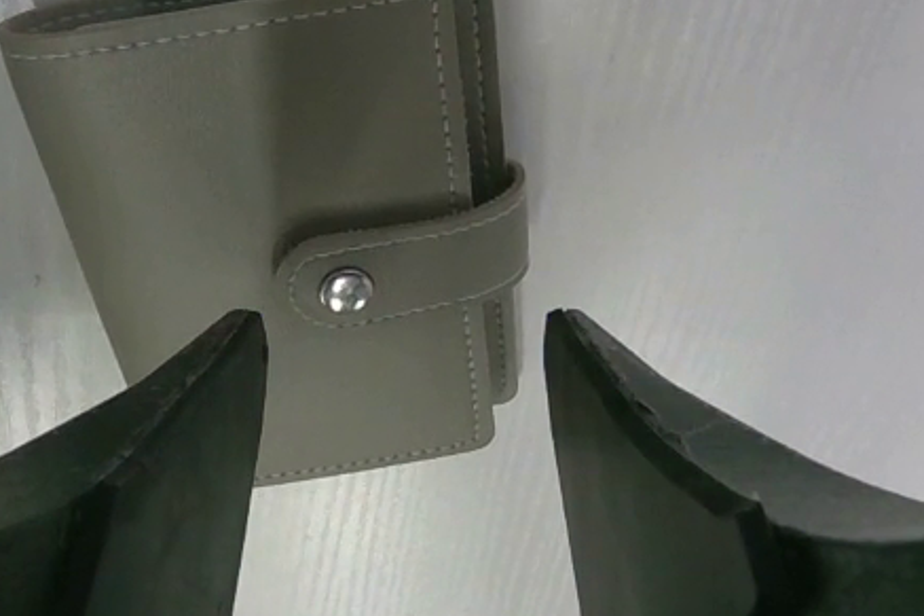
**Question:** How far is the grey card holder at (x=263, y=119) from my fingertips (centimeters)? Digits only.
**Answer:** 4

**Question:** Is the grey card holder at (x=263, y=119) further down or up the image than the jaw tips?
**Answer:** up

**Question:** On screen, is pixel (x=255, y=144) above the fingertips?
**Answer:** yes

